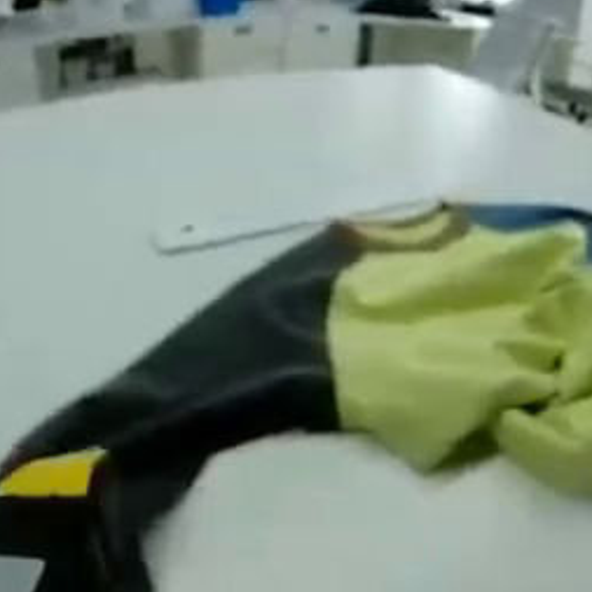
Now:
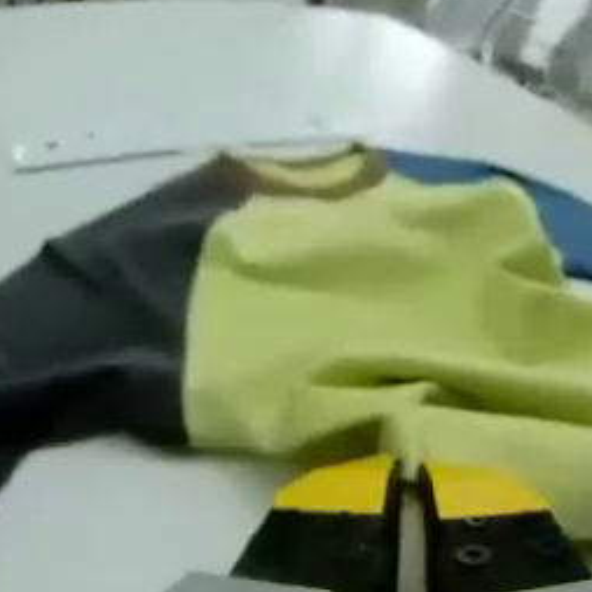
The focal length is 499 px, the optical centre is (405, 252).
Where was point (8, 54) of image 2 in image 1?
[108, 142]
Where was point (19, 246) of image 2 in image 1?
[187, 313]
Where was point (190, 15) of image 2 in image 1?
[264, 90]
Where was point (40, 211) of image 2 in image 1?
[196, 284]
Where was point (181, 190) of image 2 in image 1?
[306, 254]
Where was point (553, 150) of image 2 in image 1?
out of view
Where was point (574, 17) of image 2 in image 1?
out of view
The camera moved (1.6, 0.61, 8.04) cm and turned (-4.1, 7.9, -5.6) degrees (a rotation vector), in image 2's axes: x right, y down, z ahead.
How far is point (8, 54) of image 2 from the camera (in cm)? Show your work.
In image 1: (108, 142)
Lens distortion: too large to triangulate
Estimated depth ≈ 39.6 cm
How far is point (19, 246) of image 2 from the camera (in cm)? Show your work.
In image 1: (187, 313)
Lens distortion: too large to triangulate
Estimated depth ≈ 20.7 cm
